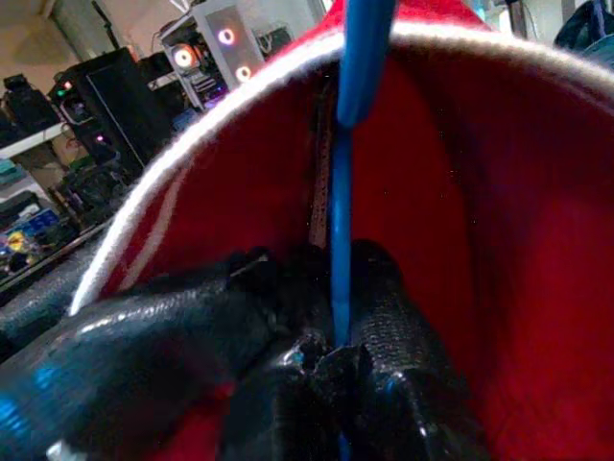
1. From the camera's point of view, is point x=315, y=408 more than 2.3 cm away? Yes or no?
Yes
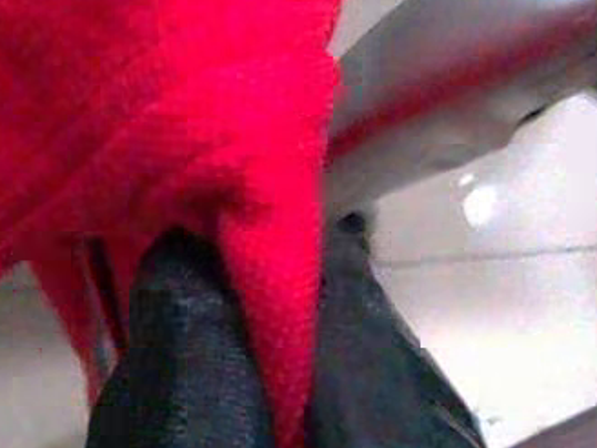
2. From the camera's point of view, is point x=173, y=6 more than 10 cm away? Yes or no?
No
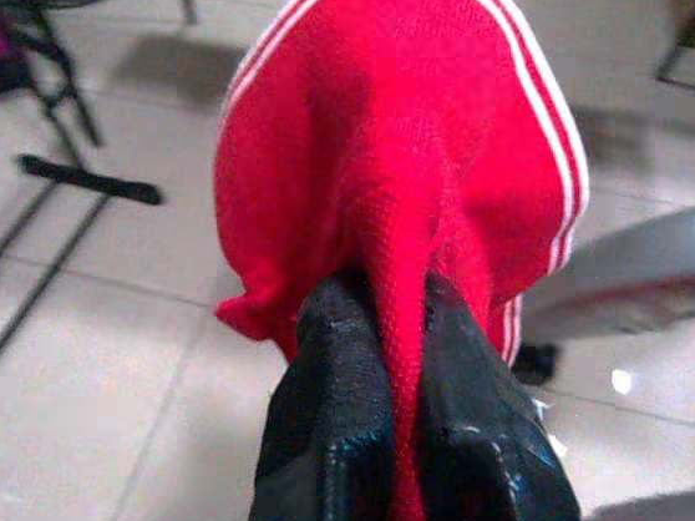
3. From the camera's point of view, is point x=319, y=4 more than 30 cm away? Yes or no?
No
